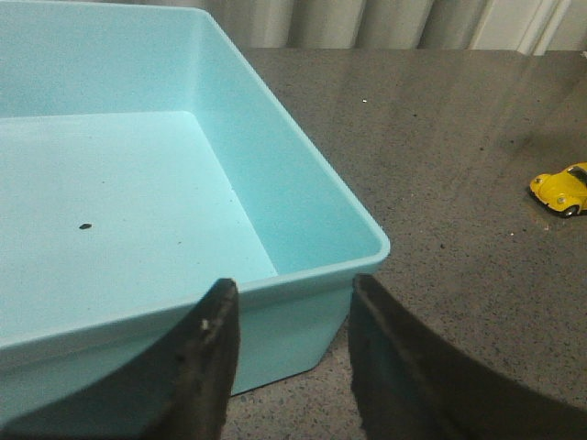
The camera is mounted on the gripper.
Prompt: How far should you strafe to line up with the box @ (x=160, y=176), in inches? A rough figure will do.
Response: left 4 inches

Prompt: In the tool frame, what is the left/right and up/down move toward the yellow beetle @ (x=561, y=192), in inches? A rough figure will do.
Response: right 11 inches, down 3 inches

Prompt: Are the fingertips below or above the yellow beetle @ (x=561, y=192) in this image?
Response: below

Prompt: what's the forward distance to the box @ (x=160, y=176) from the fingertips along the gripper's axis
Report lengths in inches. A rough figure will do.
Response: 10 inches

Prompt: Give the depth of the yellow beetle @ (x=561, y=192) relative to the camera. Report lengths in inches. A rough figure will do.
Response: 18 inches

